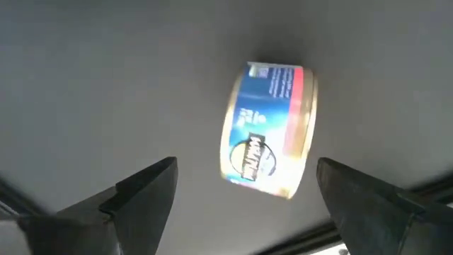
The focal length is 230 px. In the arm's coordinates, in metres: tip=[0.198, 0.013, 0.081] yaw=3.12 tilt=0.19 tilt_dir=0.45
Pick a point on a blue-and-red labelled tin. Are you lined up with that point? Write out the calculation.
Blue-and-red labelled tin: pixel (271, 112)
Spot straight below the gripper: (251, 155)
Gap right in the picture ≈ 0.009 m
Gap up in the picture ≈ 0.022 m
Picture right, in the arm's axes = (cos(yaw), sin(yaw)) = (cos(3.12), sin(3.12)) = (-1.000, 0.022)
Picture up, in the arm's axes = (-sin(yaw), cos(yaw)) = (-0.022, -1.000)
Move = gap right * picture right + gap up * picture up = 0.009 * (-1.000, 0.022) + 0.022 * (-0.022, -1.000) = (-0.009, -0.022) m
Goal = tip + move = (0.198, 0.013) + (-0.009, -0.022) = (0.189, -0.009) m
Length of the move = sqrt((-0.009)^2 + (-0.022)^2) = 0.024 m
Lined up (within 0.02 m)? 0.024 >= 0.02, so no
